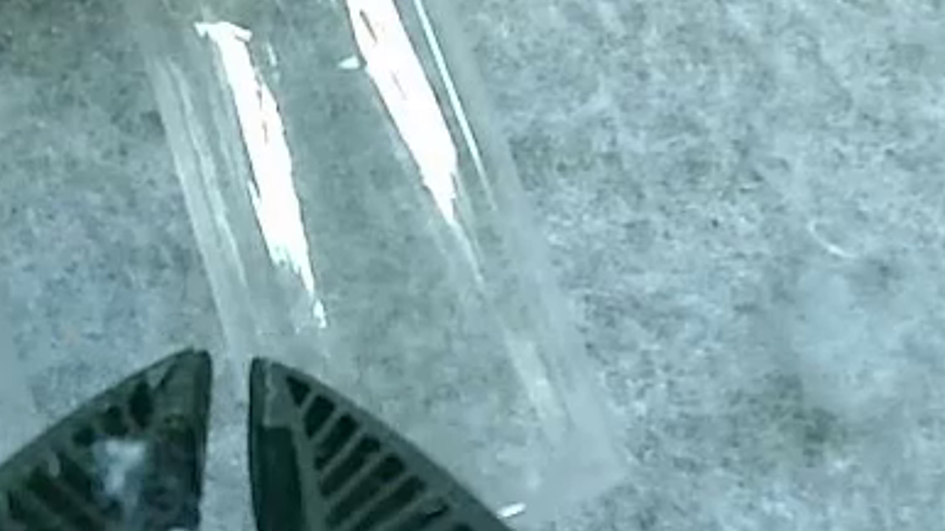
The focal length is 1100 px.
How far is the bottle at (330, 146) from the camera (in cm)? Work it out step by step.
True span ~ 5.0 cm
Edge pixels: (186, 202), (480, 89)
Span in pixels = sqrt((480 - 186)**2 + (202 - 89)**2) = 315 px
Distance = focal length * true span / span in pixels = 1100 * 5.0 / 315 = 17.5 cm
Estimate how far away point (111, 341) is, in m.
0.154
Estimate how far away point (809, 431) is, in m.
0.165
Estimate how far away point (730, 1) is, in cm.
18.6
